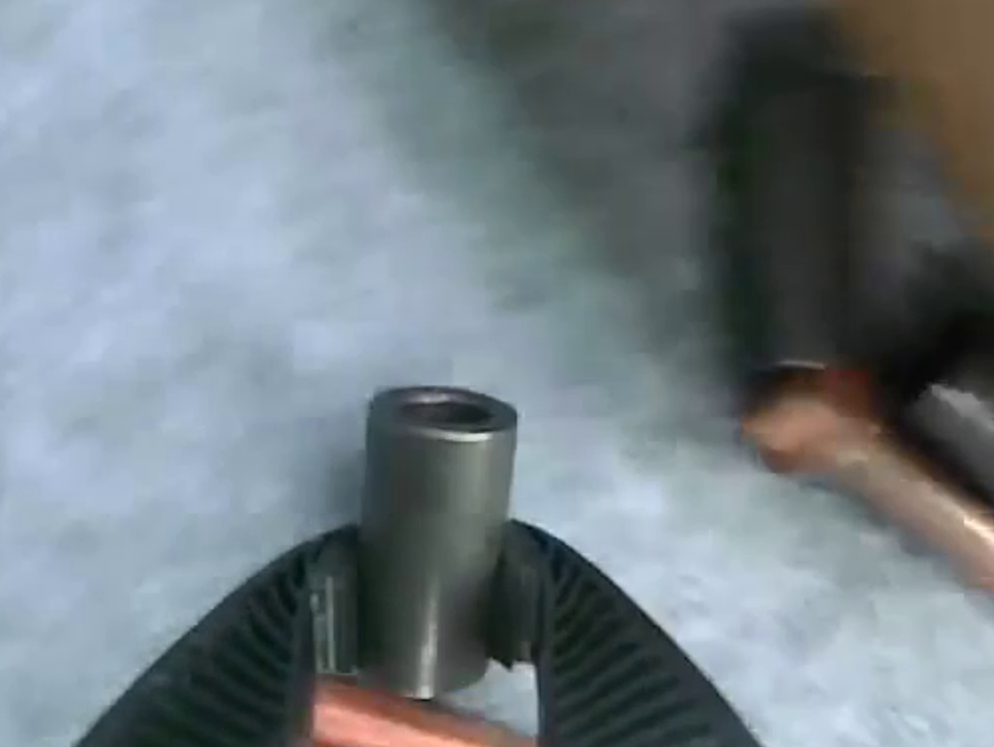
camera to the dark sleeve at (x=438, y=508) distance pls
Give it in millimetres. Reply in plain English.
The dark sleeve at (x=438, y=508) sits 108 millimetres from the camera.
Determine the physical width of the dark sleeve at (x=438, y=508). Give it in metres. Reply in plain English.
The breadth of the dark sleeve at (x=438, y=508) is about 0.018 metres.
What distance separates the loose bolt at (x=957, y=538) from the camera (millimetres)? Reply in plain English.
The depth of the loose bolt at (x=957, y=538) is 132 millimetres.
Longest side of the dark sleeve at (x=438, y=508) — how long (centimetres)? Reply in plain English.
At its longest, the dark sleeve at (x=438, y=508) measures roughly 3.9 centimetres.
